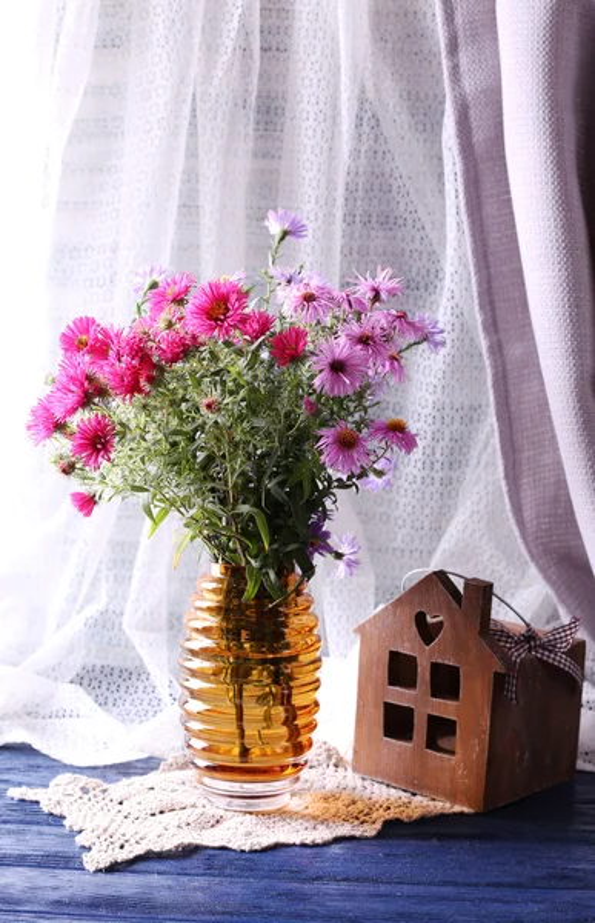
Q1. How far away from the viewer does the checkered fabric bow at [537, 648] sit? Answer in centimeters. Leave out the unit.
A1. 179

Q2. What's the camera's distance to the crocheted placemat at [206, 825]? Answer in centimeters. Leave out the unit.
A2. 170

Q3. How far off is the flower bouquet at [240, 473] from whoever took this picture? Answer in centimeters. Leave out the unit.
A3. 166

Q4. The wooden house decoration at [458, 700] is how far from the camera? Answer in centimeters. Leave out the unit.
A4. 176

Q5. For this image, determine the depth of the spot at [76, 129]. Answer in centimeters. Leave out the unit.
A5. 205

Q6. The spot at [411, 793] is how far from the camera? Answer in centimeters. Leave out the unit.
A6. 180

